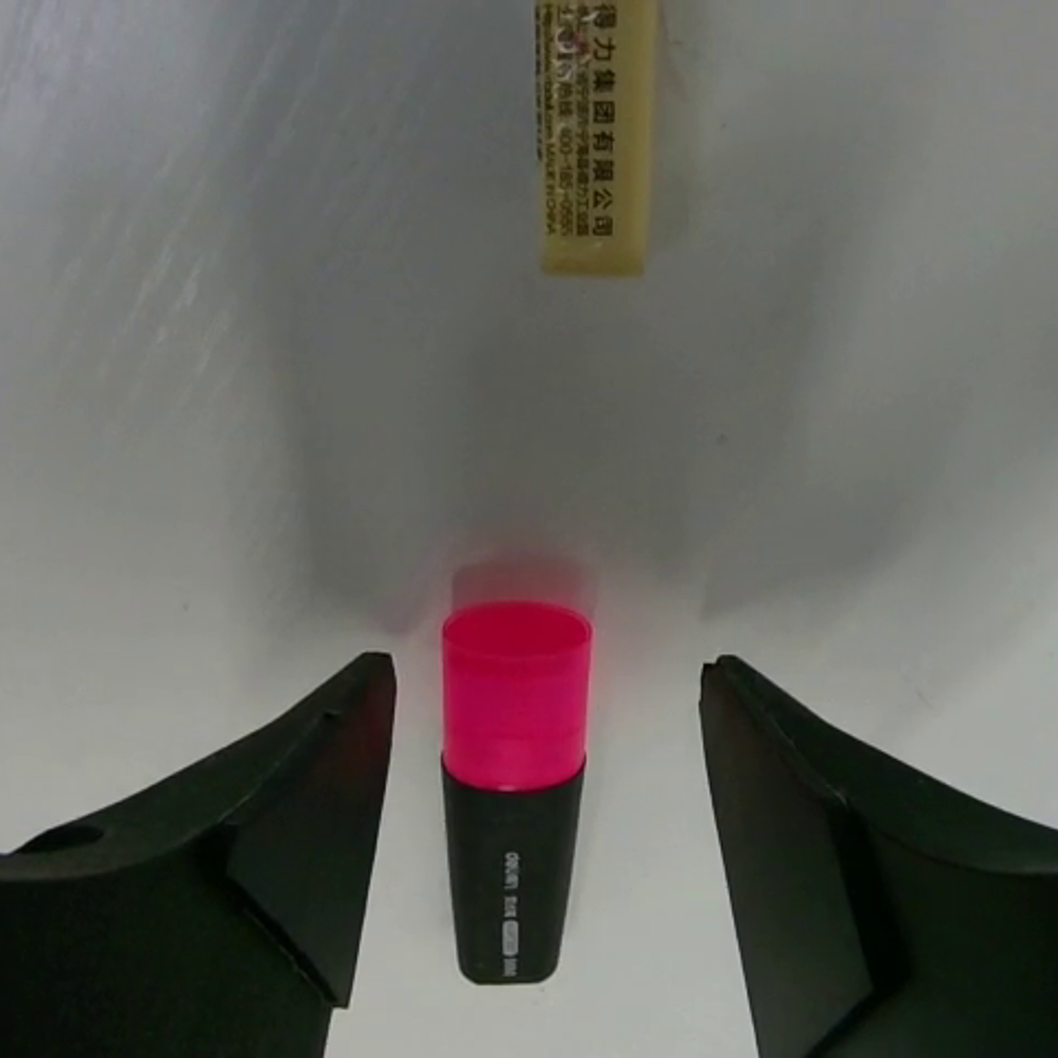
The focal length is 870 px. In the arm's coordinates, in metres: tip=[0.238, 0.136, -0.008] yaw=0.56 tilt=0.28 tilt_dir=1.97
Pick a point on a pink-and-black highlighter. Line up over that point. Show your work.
Pink-and-black highlighter: pixel (514, 772)
Spot straight below the gripper: (544, 665)
Error right in the picture ≈ -0.007 m
Error up in the picture ≈ -0.022 m
Picture right, in the arm's axes = (cos(yaw), sin(yaw)) = (cos(0.56), sin(0.56)) = (0.847, 0.531)
Picture up, in the arm's axes = (-sin(yaw), cos(yaw)) = (-0.531, 0.847)
Move = error right × picture right + error up × picture up = -0.007 × (0.847, 0.531) + (-0.022) × (-0.531, 0.847) = (0.006, -0.022) m
Goal = tip + move = (0.238, 0.136) + (0.006, -0.022) = (0.244, 0.114) m
Distance to move = √(0.006² + (-0.022)²) = 0.023 m
Lined up before the move (within 0.02 m)? 0.023 ≥ 0.02, so no
